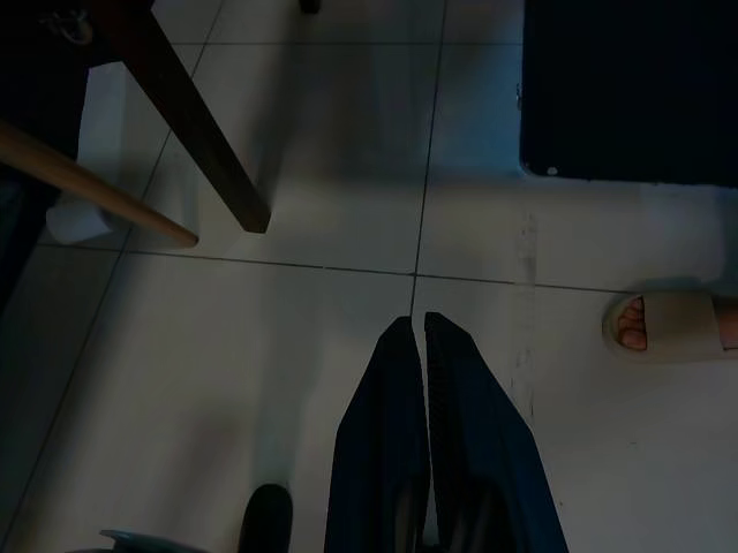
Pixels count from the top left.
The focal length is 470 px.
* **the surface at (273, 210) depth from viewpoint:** 85 centimetres
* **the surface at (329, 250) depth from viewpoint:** 81 centimetres
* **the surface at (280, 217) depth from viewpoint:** 85 centimetres
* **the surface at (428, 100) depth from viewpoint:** 90 centimetres
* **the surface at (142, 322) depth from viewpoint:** 82 centimetres
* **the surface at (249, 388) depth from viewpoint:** 73 centimetres
